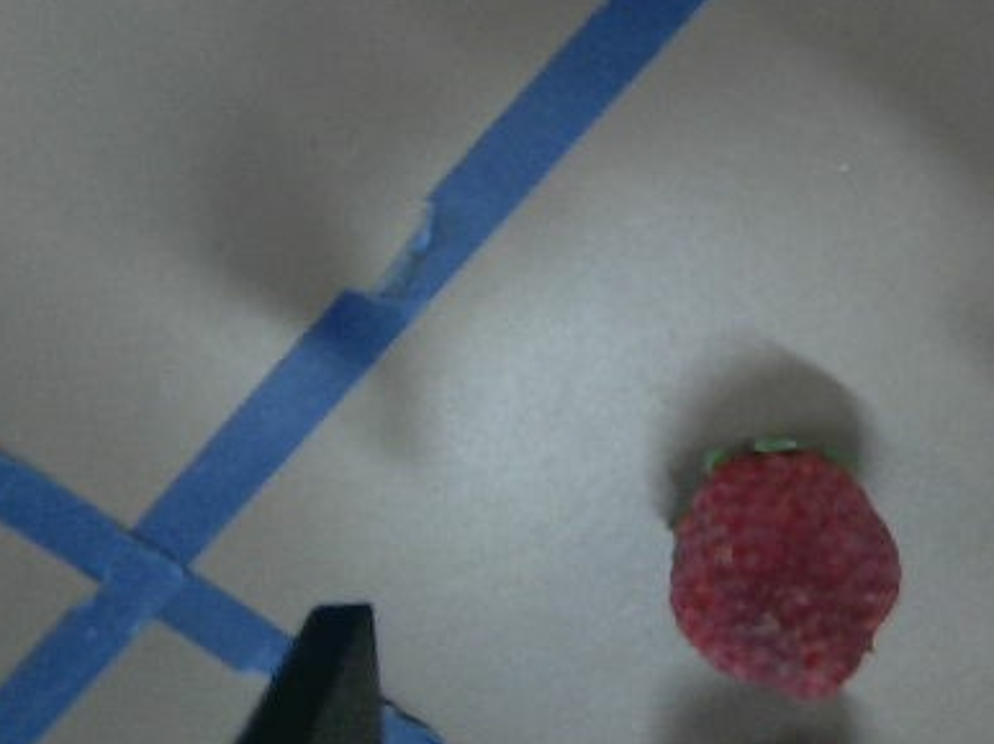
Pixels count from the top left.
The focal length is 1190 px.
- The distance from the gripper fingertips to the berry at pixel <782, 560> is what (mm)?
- ~17 millimetres
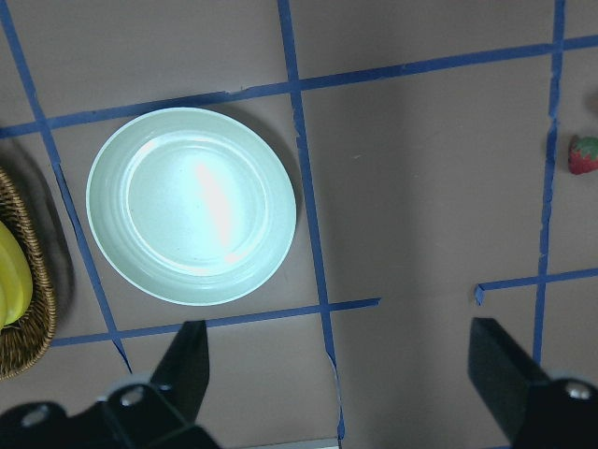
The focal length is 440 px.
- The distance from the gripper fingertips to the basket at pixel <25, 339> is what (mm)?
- ~446 millimetres
